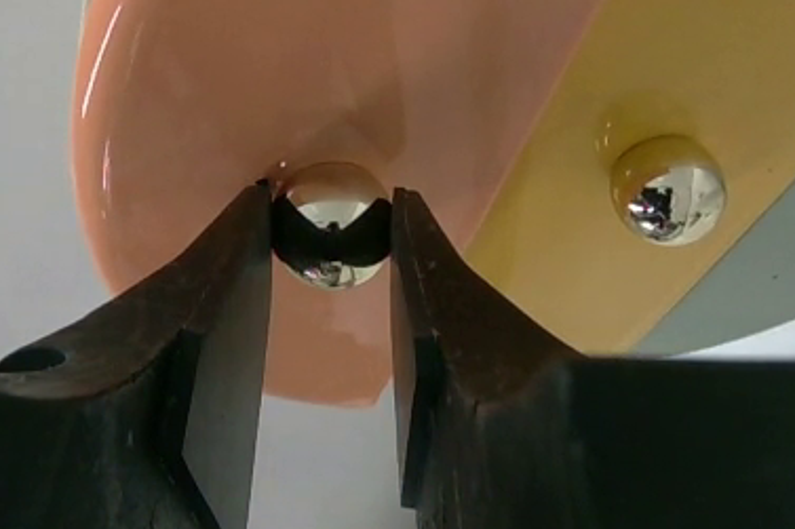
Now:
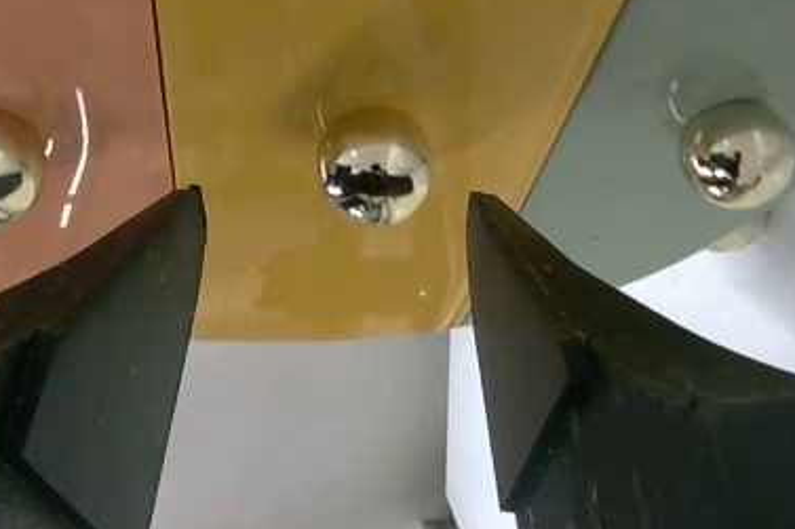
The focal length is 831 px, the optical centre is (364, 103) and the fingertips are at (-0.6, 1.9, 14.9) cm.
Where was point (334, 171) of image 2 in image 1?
[640, 194]
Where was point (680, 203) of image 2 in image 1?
out of view
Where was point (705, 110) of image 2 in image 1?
out of view
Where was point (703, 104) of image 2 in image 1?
out of view
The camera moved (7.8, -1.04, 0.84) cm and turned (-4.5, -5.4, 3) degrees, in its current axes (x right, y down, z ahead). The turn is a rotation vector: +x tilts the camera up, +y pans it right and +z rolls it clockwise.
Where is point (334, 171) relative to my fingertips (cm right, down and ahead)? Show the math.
Same point in image 1: (640, 194)
Lens distortion: small
With the camera's turn undone = (640, 194) rotated by (4.5, 5.4, -3) degrees = (731, 113)
Parallax in x = 731 − 334 = 397 px
Pixels from centre = 731 − 364 = 367 px
Depth = (focal length × move right − pixels from centre × move ahead) / parallax = (831 × 7.8 − 367 × 0.84) / 397 = (6481.8 − 308.28) / 397 = 6173.52 / 397 = 15.6 cm
Right of the camera = (x − centre x) × depth / focal length = (334 − 364) × 15.6 / 831 = -0.6 cm
Down from the camera = (y − centre y) × depth / focal length = (171 − 103) × 15.6 / 831 = 1.3 cm
From the fingertips = (right, down, depth) − fingertips = (-0.6, 1.3, 15.6) − (-0.6, 1.9, 14.9) = (0.0, -0.6, 0.7) cm
Between the fingers? maybe
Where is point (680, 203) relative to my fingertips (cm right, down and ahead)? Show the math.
Same point in image 1: out of view, so can't triangulate
Depth by eye ≈ 19.6 cm
Right of the camera = (x − centre x) × depth / focal length = (680 − 364) × 19.6 / 831 = 7.5 cm
Down from the camera = (y − centre y) × depth / focal length = (203 − 103) × 19.6 / 831 = 2.4 cm
From the fingertips = (right, down, depth) − fingertips = (7.5, 2.4, 19.6) − (-0.6, 1.9, 14.9) = (8.1, 0.5, 4.7) cm
Between the fingers? no
